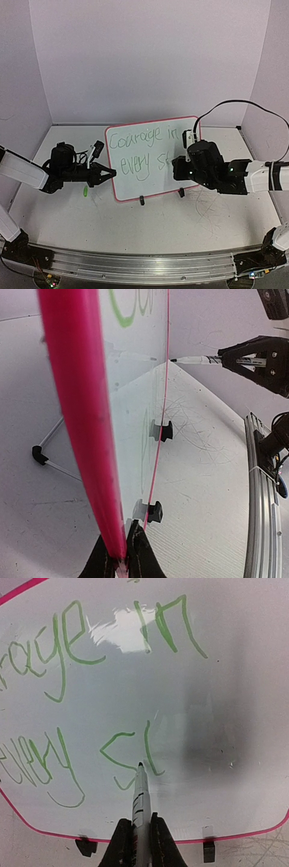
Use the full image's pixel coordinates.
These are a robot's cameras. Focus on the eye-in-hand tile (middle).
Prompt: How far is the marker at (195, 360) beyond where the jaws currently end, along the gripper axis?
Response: about 16.6 cm

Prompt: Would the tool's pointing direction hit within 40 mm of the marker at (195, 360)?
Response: no

